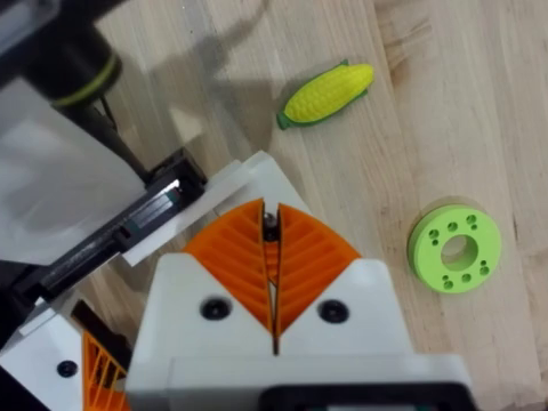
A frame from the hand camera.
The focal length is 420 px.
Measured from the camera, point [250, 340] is 12.2 centimeters away.
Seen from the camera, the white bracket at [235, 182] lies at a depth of 20.3 centimeters.
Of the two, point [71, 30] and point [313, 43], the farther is point [313, 43].
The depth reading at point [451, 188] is 41.3 centimeters.
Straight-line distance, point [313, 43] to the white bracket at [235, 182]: 21.3 centimeters.
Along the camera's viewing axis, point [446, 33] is 37.4 centimeters out.
